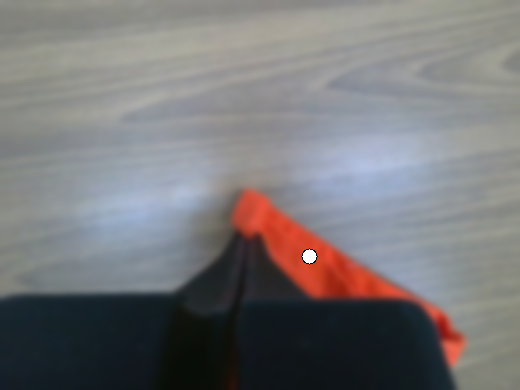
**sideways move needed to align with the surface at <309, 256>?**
Looks like 0.030 meters to the right.

